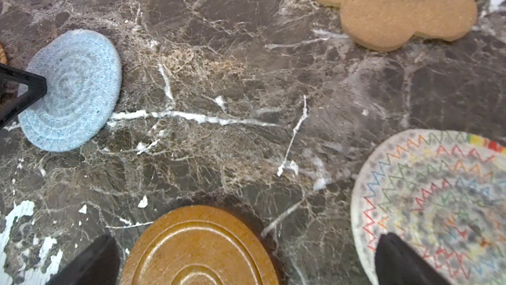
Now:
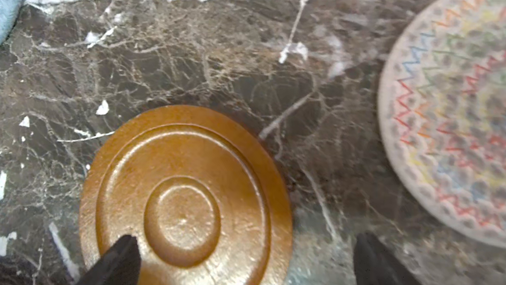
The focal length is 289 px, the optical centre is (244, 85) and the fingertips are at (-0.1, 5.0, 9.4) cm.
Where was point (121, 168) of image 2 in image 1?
[153, 254]
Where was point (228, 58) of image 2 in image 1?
[239, 169]
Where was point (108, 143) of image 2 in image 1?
[146, 232]
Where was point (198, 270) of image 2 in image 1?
out of view
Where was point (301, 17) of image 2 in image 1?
[294, 141]
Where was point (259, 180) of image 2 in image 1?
[259, 273]
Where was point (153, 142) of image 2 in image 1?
[179, 234]
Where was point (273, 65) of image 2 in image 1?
[272, 177]
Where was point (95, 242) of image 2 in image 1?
out of view
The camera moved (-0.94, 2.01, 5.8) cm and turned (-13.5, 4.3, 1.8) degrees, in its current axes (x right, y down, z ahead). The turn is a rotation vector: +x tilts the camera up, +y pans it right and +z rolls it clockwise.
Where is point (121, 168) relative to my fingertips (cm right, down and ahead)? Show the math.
In image 1: (153, 254)
Lens distortion: small
Without the rotation = (153, 254) rotated by (13.5, -4.3, -1.8) degrees = (143, 178)
Parallax in x = 143 − 121 = 22 px
Pixels from centre = 143 − 244 = -101 px
Depth = (focal length × move right − pixels from centre × move ahead) / parallax = (289 × (-0.94) − (-101) × 5.8) / 22 = (-271.66 − (-585.8)) / 22 = 314.14 / 22 = 14.3 cm
Right of the camera ≈ -6.1 cm
Down from the camera ≈ 3.9 cm
From the fingertips = (right, down, depth) − fingertips = (-6.1, 3.9, 14.3) − (-0.1, 5.0, 9.4) = (-6.0, -1.1, 4.9) cm
Is that point where the fingertips would close? no
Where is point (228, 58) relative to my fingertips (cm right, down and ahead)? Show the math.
In image 1: (239, 169)
Lens distortion: small, but non-square pixels can throw off triangulation
Depth ≈ 15.1 cm
Right of the camera = (x − centre x) × depth / focal length = (228 − 244) × 15.1 / 289 = -0.8 cm
Down from the camera = (y − centre y) × depth / focal length = (58 − 85) × 15.1 / 289 = -1.4 cm
From the fingertips = (right, down, depth) − fingertips = (-0.8, -1.4, 15.1) − (-0.1, 5.0, 9.4) = (-0.7, -6.4, 5.7) cm
Is that point where the fingertips would close? no
